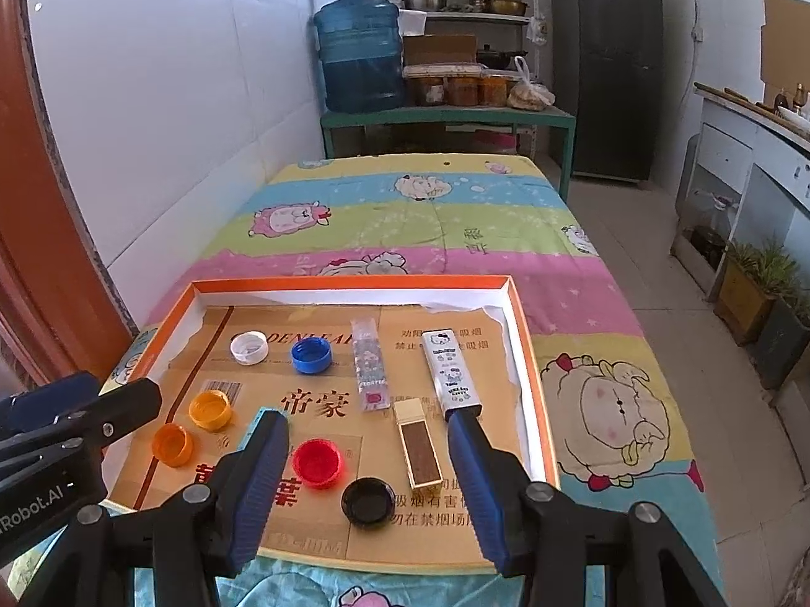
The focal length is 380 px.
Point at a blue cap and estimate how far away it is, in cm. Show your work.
Position in the image: (311, 356)
Endpoints: (290, 359), (331, 352)
Size in pixels = √((331 - 290)² + (359 - 352)²) = 42 px
Real size ≈ 3.2 cm
Depth = focal length · real size / size in pixels = 380 · 3.2 / 42 = 29.0 cm
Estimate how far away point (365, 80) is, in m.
1.026
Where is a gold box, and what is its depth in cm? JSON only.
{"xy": [418, 446], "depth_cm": 21.1}
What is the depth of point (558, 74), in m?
1.671
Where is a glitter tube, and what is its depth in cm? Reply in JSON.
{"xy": [367, 364], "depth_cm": 25.7}
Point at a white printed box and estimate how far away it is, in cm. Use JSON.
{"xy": [452, 373], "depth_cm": 25.7}
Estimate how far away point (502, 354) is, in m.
0.280
